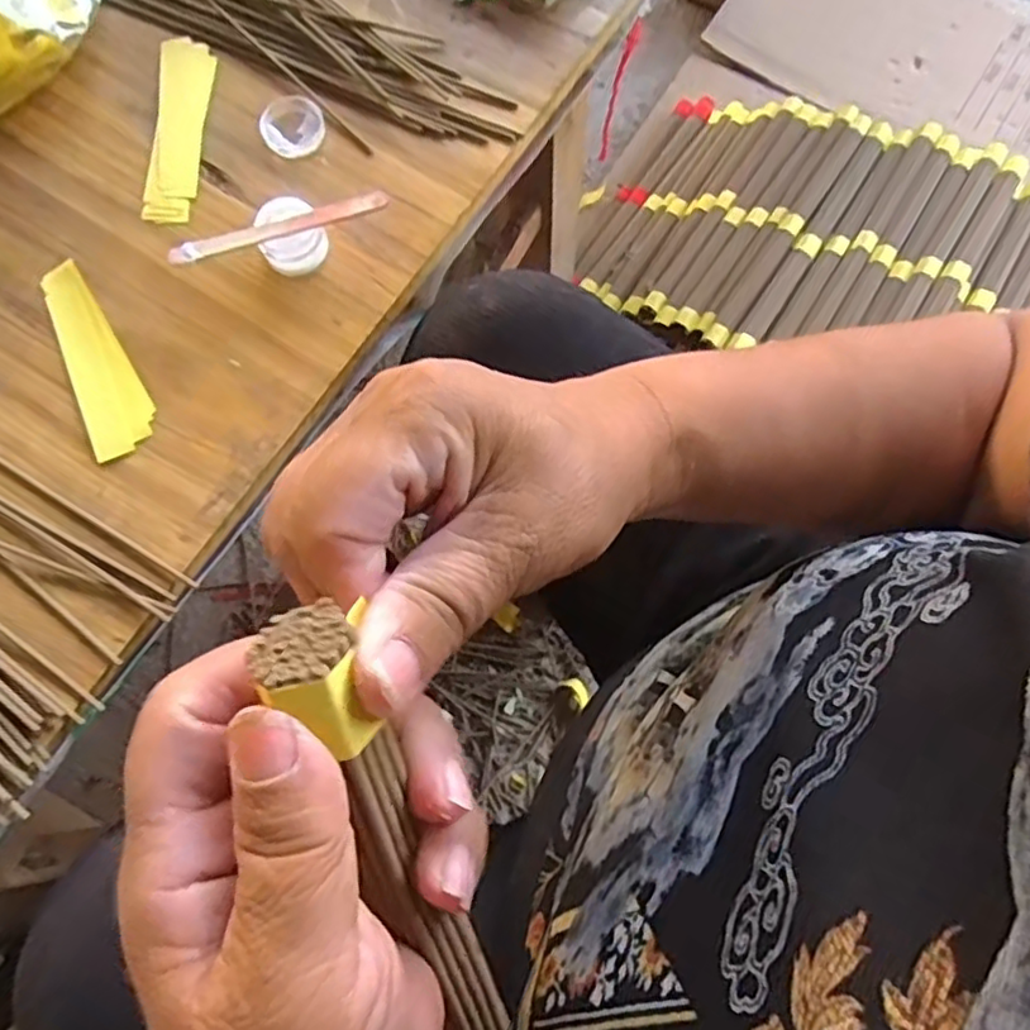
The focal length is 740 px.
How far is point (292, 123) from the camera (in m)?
0.452
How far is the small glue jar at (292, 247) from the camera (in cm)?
42.5
